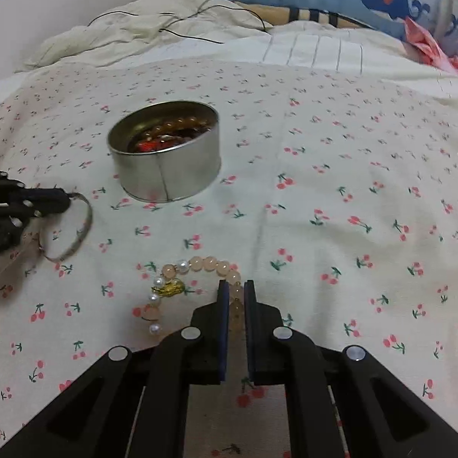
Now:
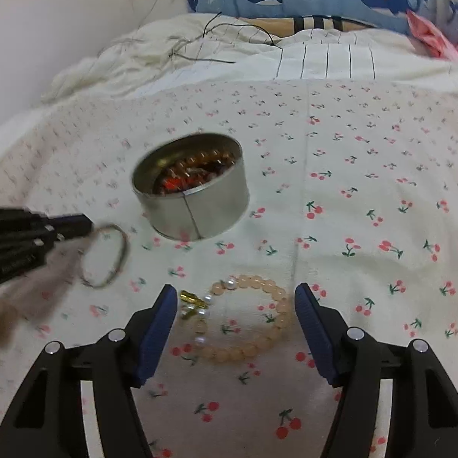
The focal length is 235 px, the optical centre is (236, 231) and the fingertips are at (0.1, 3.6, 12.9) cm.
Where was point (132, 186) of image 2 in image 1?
[107, 145]
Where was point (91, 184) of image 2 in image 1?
[65, 146]
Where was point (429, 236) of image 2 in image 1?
[399, 217]
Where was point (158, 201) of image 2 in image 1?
[131, 159]
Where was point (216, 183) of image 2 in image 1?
[190, 144]
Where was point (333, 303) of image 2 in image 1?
[298, 270]
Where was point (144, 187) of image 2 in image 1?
[119, 146]
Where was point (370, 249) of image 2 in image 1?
[339, 221]
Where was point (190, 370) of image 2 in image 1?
[147, 336]
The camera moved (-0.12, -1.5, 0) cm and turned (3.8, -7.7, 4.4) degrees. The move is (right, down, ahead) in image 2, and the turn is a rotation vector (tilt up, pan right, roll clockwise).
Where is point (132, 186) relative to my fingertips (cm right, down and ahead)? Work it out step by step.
Same point in image 1: (107, 145)
Lens distortion: too large to triangulate
Depth ≈ 17.5 cm
Right of the camera ≈ -8.4 cm
Down from the camera ≈ -3.7 cm
Offset = (right, down, depth) - fingertips = (-8.4, -3.7, 17.5) - (0.1, 3.6, 12.9) = (-8.5, -7.3, 4.6) cm
Between the fingers? no
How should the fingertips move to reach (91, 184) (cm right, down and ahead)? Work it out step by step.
Same point in image 1: (65, 146)
Lens distortion: too large to triangulate
Depth ≈ 26.4 cm
Right of the camera ≈ -19.3 cm
Down from the camera ≈ -6.2 cm
Offset = (right, down, depth) - fingertips = (-19.3, -6.2, 26.4) - (0.1, 3.6, 12.9) = (-19.4, -9.8, 13.5) cm
Between the fingers? no
